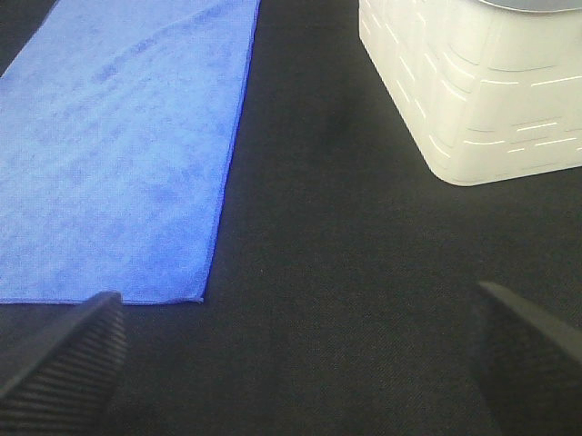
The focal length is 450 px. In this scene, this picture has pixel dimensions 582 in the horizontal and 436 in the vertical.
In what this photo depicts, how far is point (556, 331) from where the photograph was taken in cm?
9.0

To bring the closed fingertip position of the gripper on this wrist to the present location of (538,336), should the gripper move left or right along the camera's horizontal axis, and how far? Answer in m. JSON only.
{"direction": "right", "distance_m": 0.048}

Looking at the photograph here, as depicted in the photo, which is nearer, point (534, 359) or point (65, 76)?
point (534, 359)

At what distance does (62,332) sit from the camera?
3.69 inches

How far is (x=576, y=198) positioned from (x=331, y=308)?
0.27m

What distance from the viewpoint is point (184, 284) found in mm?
404

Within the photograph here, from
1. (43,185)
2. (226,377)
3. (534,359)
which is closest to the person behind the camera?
(534,359)

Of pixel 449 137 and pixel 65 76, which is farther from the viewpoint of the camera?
pixel 65 76

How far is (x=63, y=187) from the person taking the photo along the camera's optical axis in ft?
1.56

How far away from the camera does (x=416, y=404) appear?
339 mm

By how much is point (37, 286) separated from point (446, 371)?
351 mm

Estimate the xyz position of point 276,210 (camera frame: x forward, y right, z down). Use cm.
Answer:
(45.5, -1.4, 0.8)

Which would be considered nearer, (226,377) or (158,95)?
(226,377)

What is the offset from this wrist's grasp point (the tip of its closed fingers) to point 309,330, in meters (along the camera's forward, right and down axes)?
(0.256, 0.015, 0.075)

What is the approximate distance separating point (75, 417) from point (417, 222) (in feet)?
1.26

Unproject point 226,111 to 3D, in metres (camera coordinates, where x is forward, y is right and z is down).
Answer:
(0.545, -0.077, -0.109)

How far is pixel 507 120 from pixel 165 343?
1.104 feet

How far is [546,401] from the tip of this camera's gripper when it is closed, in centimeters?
5.9

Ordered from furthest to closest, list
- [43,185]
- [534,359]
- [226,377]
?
[43,185] → [226,377] → [534,359]

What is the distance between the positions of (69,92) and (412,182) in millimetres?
429

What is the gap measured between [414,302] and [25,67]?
0.56 metres

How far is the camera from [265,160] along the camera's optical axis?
49.7 cm

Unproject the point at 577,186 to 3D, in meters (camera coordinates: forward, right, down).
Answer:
(0.459, 0.286, -0.016)

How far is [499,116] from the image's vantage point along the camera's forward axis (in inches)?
14.85

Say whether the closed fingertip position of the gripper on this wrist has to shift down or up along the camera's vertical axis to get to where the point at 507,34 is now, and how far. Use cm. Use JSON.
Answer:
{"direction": "up", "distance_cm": 14.4}

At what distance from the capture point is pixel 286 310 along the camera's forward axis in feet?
1.27

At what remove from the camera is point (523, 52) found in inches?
12.65
